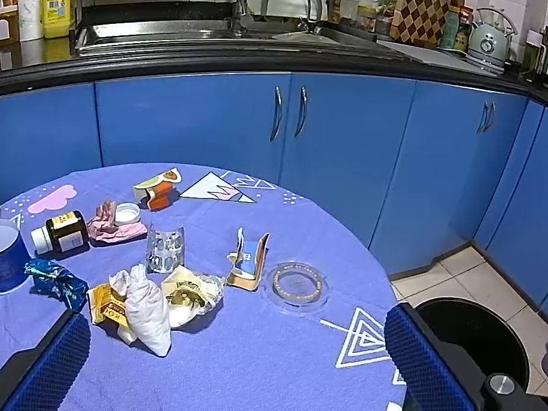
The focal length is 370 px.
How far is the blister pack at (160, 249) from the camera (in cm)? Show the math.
Real span ≈ 4.5 cm
Opposite edges: (147, 249), (184, 250)
Apparent span = sqrt((184 - 147)^2 + (250 - 249)^2) = 37 px
Distance = focal length * real span / apparent span = 370 * 4.5 / 37 = 45.0 cm
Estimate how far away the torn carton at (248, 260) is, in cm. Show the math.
Real span ≈ 4.3 cm
Opposite edges: (228, 256), (263, 263)
Apparent span = sqrt((263 - 228)^2 + (263 - 256)^2) = 36 px
Distance = focal length * real span / apparent span = 370 * 4.3 / 36 = 44.2 cm
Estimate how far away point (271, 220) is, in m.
0.521
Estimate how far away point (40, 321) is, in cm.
33.5
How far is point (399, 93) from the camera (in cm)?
81.6
